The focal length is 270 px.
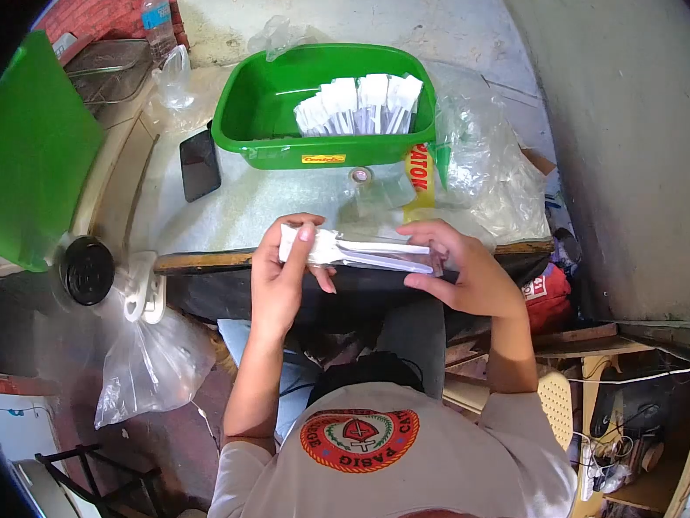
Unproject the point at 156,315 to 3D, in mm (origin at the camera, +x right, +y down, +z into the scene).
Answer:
(-382, 109, 434)

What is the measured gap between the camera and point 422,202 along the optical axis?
1.534 ft

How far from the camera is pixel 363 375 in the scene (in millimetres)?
473

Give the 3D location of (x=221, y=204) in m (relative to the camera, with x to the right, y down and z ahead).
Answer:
(-0.233, -0.101, 0.461)

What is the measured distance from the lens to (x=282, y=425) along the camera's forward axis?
0.412 metres

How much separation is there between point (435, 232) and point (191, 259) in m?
0.407

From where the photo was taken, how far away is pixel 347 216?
0.455 metres

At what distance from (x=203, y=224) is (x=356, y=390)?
403 mm

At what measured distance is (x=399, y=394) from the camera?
0.409 m

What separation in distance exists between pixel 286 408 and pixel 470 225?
484 mm

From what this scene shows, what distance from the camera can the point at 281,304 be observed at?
25.4 centimetres

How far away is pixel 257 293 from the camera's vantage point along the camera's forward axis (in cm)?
26.0

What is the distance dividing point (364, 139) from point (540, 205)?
359 millimetres

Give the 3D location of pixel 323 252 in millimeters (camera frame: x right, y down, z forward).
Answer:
(-21, -7, 271)

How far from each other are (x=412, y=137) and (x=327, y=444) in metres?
0.451

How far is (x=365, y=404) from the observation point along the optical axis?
386 millimetres

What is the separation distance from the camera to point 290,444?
0.852 ft

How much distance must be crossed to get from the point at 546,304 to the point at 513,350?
3.097 ft
